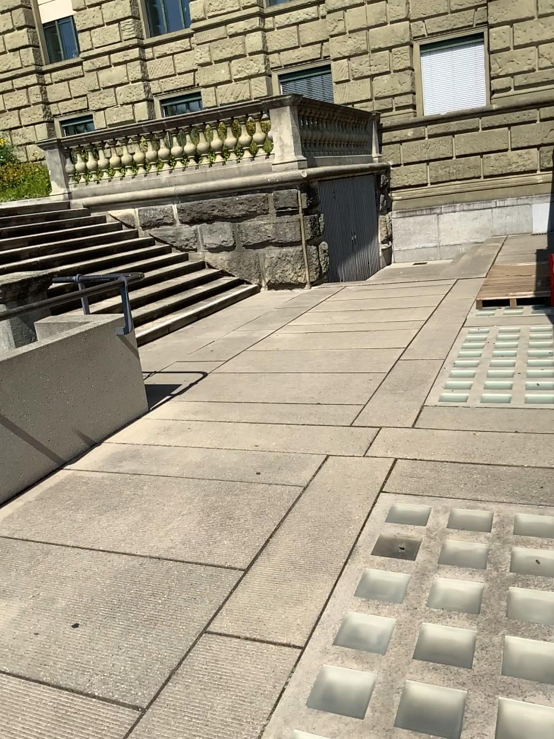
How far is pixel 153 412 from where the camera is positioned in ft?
15.1

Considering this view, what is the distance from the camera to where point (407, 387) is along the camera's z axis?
4473mm

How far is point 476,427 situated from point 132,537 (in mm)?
2072

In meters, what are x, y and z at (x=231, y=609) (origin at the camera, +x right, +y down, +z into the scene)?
(-0.17, 0.94, 2.32)

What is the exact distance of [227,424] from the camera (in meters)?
4.21

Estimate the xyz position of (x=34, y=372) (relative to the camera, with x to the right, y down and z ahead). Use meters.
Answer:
(-1.45, 0.07, 3.69)

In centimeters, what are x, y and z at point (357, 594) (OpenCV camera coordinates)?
(31, 87, 230)

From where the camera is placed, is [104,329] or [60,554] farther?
[104,329]

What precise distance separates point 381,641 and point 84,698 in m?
0.98

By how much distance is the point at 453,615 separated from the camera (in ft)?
7.04

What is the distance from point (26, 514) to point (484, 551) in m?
2.34

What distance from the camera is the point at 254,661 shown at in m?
2.04

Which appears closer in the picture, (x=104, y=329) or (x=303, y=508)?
(x=303, y=508)

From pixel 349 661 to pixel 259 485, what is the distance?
139 centimetres

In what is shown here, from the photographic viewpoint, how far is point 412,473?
319 centimetres

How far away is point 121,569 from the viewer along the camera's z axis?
8.78 ft

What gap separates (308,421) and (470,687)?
2.35 meters

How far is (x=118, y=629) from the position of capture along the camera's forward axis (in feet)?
7.50

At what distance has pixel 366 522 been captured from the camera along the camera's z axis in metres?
2.77

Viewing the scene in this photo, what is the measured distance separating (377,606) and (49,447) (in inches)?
94.2
